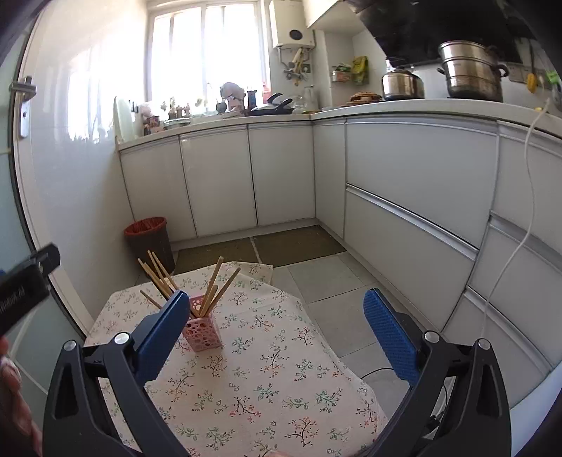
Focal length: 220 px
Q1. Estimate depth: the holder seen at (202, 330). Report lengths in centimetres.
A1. 38.6cm

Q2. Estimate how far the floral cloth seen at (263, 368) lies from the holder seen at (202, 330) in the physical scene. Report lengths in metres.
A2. 0.145m

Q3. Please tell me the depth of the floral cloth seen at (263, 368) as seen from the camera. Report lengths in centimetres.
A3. 36.5cm

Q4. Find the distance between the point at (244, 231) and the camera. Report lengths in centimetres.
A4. 143.8cm

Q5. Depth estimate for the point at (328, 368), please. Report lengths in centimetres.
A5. 35.0cm

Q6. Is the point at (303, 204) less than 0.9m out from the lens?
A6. no

